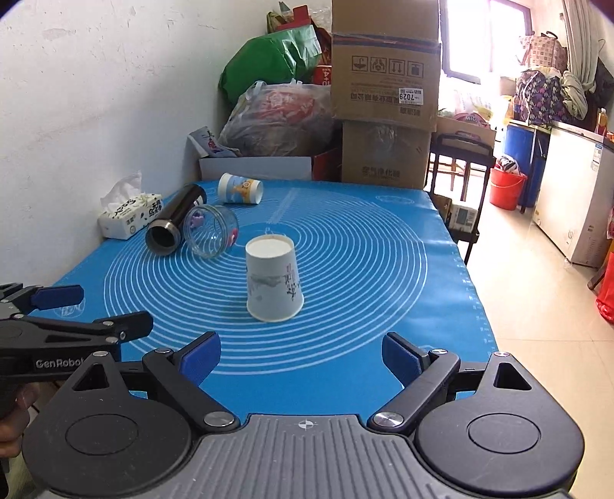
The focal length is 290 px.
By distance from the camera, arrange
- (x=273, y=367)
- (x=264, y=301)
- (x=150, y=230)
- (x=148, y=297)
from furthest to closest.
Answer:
(x=150, y=230), (x=148, y=297), (x=264, y=301), (x=273, y=367)

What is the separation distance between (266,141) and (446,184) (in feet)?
5.19

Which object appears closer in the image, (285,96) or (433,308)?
(433,308)

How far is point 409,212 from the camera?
57.7 cm

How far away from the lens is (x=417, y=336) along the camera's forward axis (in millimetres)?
290

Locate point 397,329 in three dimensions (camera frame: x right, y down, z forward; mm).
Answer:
(99, 65, 300)

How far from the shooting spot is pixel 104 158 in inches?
18.49

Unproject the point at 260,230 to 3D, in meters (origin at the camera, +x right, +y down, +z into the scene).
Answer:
(-0.085, -0.070, 0.506)

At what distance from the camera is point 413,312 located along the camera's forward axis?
1.057 ft

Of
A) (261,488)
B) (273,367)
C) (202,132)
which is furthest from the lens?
(202,132)

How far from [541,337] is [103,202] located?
142.6cm

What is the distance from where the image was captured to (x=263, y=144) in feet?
2.51

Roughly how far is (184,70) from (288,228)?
62.7cm

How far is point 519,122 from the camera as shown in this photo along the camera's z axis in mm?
1561

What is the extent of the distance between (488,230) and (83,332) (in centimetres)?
194.7

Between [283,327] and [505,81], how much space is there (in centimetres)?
279.8

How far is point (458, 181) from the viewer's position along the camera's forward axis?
73.68 inches

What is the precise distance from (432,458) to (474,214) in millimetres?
886

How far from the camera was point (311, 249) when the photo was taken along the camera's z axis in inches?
17.69

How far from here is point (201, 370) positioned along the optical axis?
0.11m

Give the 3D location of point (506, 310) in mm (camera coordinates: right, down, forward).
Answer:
(815, 164, 965)

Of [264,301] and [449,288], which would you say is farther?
[449,288]

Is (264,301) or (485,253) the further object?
(485,253)
